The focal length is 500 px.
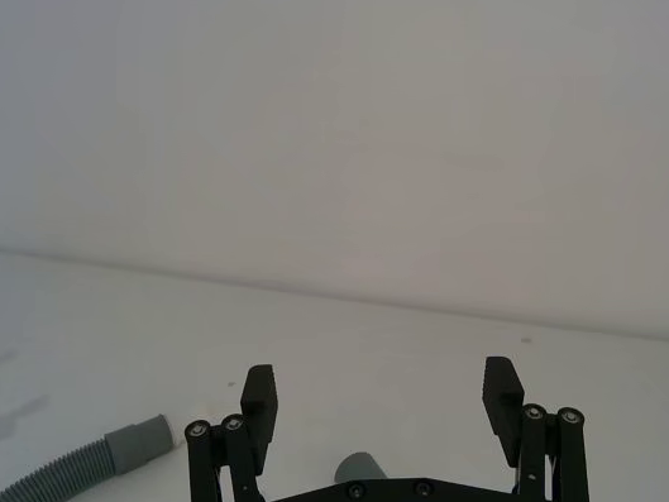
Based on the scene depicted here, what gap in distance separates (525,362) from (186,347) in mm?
291

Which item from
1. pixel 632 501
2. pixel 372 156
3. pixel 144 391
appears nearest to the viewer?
pixel 632 501

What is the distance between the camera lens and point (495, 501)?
106 millimetres

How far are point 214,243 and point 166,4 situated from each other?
244mm

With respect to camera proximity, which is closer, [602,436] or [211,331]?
[602,436]

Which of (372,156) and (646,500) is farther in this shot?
(372,156)

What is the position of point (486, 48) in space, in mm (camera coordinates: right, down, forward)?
(127, -169, 415)

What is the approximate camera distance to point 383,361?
1.340 ft

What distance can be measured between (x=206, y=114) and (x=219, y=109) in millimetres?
16

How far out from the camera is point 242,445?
0.132 metres

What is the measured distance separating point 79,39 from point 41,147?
0.442 feet

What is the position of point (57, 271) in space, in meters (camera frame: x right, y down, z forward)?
(-0.310, 0.023, 0.570)

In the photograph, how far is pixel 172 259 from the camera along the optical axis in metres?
0.600

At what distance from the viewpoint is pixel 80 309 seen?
49.5cm

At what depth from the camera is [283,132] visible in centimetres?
49.5

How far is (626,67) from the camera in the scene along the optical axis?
1.308 feet

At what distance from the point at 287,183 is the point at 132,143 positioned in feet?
0.569

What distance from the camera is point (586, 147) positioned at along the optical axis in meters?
0.432

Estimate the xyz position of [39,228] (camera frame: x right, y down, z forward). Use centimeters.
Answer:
(-35.6, -2.7, 61.8)

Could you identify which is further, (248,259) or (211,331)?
(248,259)

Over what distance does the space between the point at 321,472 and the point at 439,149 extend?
0.984 feet

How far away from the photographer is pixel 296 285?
0.572m

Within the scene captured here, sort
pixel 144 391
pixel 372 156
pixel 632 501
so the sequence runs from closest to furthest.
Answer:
pixel 632 501 → pixel 144 391 → pixel 372 156
